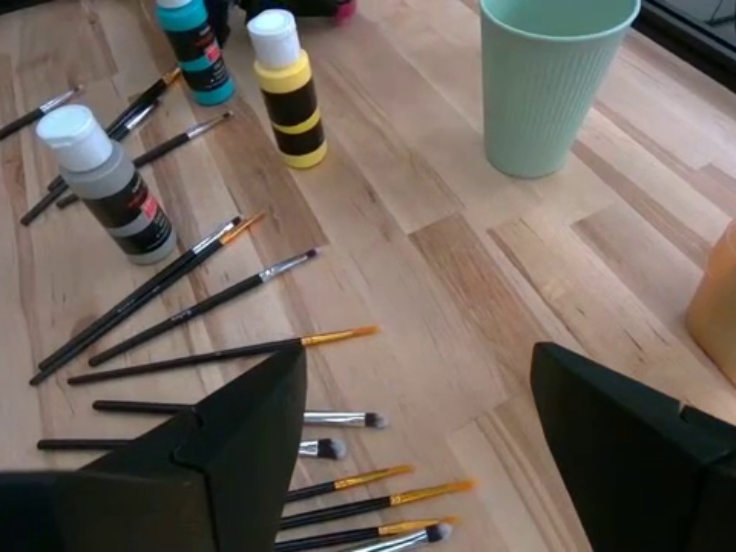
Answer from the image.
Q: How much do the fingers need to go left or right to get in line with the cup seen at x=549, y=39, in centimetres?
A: Maybe 7.1 centimetres right.
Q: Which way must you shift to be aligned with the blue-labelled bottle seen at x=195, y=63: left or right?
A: Looks like left.
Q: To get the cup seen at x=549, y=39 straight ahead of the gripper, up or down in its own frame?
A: It's up in the gripper's frame.
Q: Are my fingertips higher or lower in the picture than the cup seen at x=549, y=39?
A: The fingertips are lower in the picture.
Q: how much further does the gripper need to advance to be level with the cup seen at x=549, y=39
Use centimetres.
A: Around 16.9 centimetres to go.
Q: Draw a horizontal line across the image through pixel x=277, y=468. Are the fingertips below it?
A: No.
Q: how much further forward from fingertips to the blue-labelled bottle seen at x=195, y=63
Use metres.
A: 0.310 metres along the approach axis.
